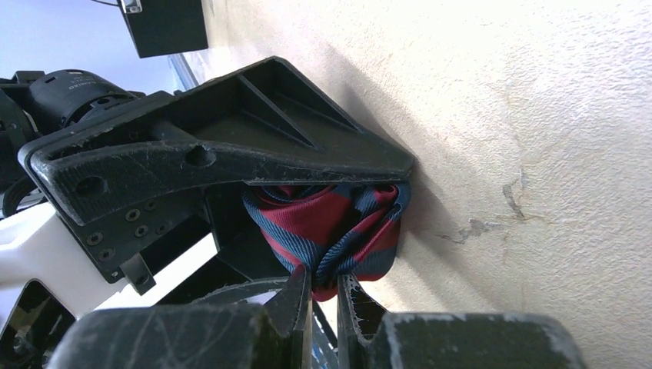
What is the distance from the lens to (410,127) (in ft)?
0.444

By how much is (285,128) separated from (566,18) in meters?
0.095

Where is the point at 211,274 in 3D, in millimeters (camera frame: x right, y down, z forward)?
(-63, 44, 173)

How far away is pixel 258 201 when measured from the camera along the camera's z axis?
14.2cm

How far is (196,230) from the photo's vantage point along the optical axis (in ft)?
0.587

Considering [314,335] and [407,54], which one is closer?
[407,54]

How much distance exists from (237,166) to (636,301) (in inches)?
4.70

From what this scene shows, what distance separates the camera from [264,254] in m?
0.179

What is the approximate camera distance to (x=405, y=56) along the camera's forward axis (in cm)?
12.5

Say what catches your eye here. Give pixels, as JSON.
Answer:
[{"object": "rolled maroon tie", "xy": [330, 219]}]

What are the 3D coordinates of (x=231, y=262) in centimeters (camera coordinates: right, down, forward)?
(-5.3, 3.9, 17.6)

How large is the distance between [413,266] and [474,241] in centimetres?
4.6

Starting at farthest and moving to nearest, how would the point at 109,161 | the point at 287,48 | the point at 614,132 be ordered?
the point at 287,48, the point at 109,161, the point at 614,132

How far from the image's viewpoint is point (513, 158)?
100 mm

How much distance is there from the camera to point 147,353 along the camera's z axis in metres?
0.031

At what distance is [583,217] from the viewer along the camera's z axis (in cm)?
8.7

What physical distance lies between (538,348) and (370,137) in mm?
116

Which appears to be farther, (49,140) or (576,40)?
(49,140)
